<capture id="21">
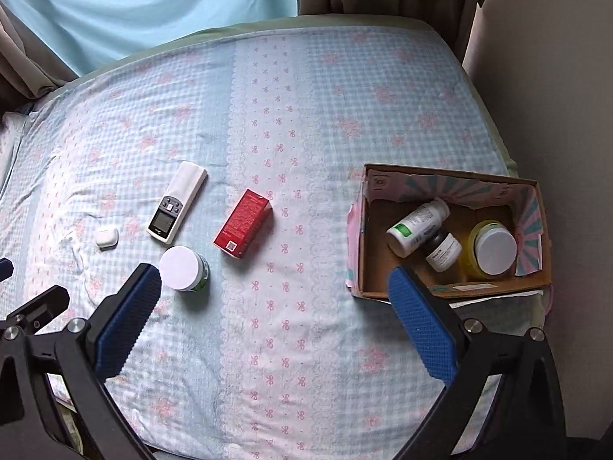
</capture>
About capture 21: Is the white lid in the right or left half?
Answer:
right
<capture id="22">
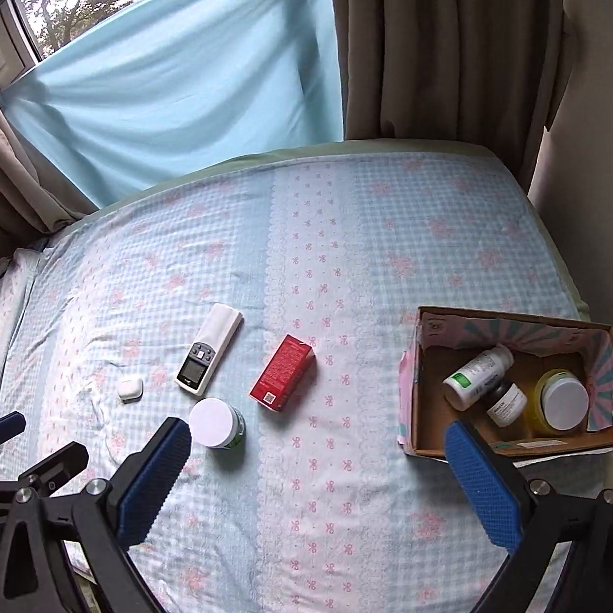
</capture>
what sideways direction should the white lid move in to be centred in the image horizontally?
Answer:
left
